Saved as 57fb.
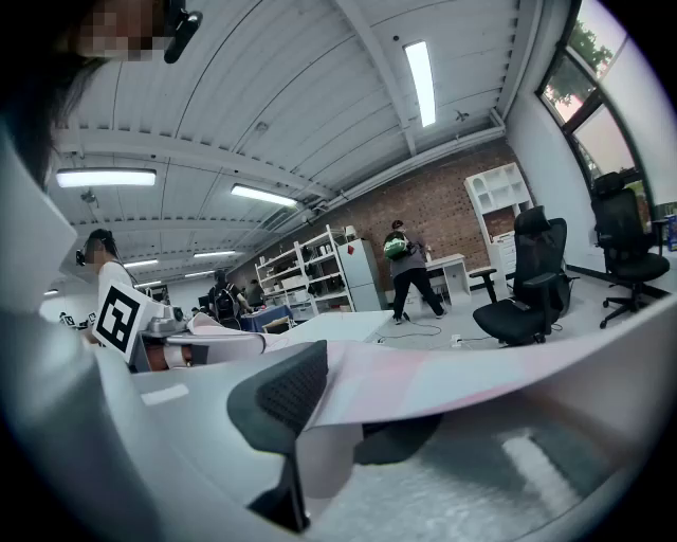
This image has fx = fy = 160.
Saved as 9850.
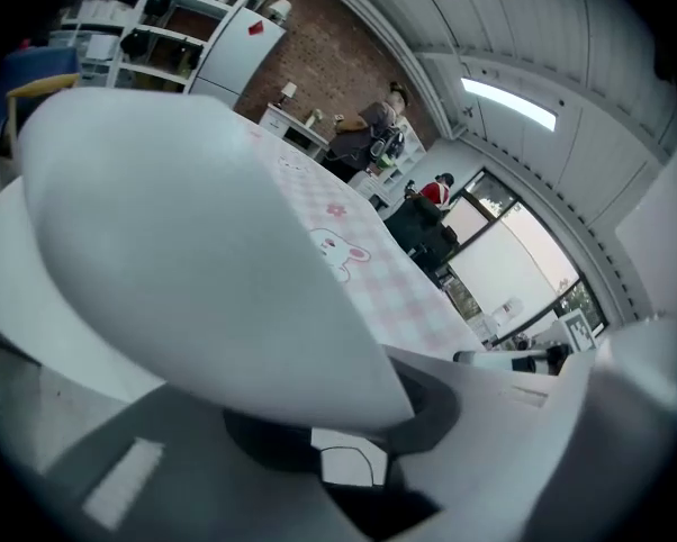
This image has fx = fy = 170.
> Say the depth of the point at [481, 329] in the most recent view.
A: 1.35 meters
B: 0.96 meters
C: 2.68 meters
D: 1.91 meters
D
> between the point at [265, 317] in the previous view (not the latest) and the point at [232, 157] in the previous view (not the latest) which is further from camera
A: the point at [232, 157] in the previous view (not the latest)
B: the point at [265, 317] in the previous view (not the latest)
B
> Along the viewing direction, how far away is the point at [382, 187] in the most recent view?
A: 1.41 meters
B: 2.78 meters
B
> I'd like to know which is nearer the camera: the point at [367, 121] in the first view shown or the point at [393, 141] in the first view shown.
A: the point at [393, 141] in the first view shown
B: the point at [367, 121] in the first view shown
B
